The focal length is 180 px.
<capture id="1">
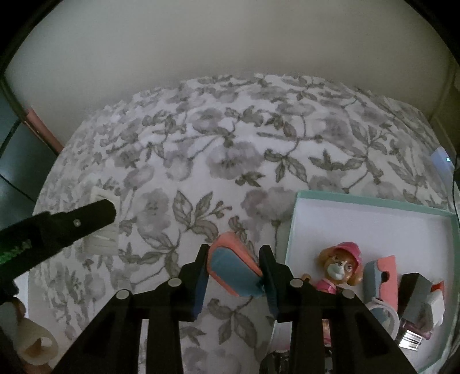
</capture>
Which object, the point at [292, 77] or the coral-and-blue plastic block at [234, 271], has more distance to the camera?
the point at [292, 77]
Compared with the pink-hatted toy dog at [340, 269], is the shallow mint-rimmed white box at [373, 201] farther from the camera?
yes
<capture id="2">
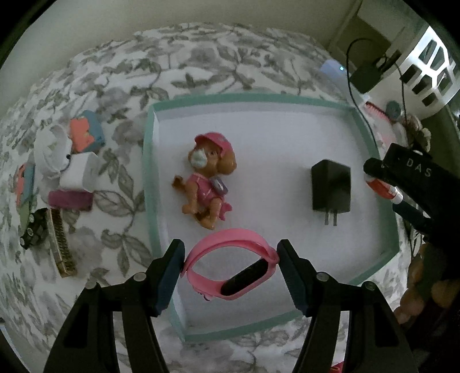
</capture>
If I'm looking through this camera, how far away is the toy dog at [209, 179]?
14.8 cm
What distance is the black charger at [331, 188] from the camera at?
15.7 cm
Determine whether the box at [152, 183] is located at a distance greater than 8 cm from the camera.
yes
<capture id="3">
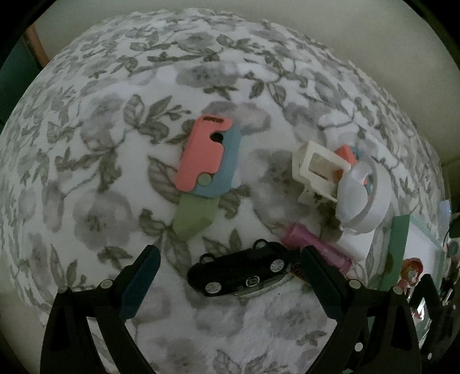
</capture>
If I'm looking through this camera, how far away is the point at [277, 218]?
14.8 cm
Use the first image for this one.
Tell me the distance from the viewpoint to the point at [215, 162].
24.2 cm
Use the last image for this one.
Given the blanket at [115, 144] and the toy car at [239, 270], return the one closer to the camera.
the toy car
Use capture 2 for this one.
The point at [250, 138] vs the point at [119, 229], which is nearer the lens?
the point at [119, 229]
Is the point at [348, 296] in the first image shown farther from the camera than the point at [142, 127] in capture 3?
no
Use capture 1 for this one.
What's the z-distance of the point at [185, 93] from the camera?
36.2 cm
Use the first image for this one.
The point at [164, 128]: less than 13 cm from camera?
no
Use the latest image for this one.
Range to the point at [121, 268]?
12.4 cm
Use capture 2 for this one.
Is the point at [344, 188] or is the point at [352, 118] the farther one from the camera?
the point at [352, 118]
